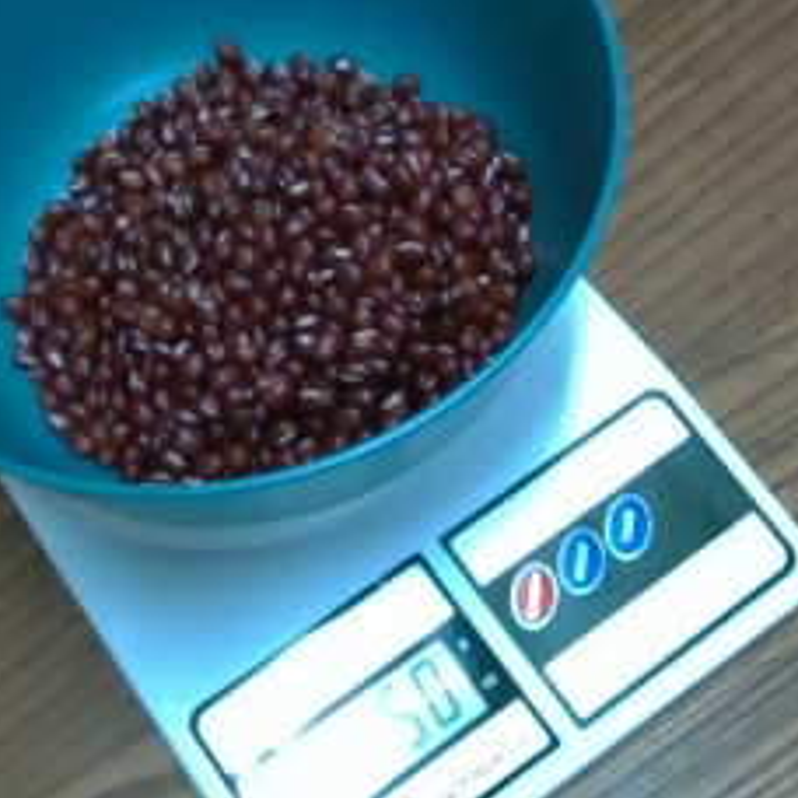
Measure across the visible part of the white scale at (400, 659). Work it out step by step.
True size ≈ 15.0 cm
Edges: (158, 725), (673, 382)
Apparent size = √((673 - 158)² + (725 - 382)²) = 619 px
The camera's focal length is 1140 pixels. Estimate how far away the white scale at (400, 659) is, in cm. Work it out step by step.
Distance = focal length · true size / apparent size = 1140 · 15.0 / 619 = 27.6 cm
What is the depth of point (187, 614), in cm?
27.3
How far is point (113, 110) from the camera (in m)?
0.297
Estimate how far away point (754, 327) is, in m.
0.310
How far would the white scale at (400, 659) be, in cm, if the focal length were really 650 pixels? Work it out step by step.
Distance = focal length · true size / apparent size = 650 · 15.0 / 619 = 15.8 cm
